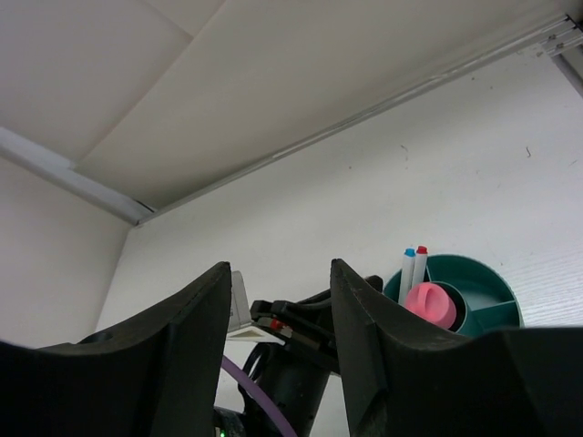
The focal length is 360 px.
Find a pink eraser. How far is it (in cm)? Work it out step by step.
Pixel: (428, 300)
Edge pixels: (410, 291), (455, 314)
Apparent size = √((455 - 410)² + (314 - 291)²) = 51 px
Physical size ≈ 4.5 cm
Distance from the camera = focal length · physical size / apparent size = 360 · 4.5 / 51 = 31.8 cm
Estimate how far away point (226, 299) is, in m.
0.136
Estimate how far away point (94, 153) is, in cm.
92.4
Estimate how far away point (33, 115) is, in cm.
83.4
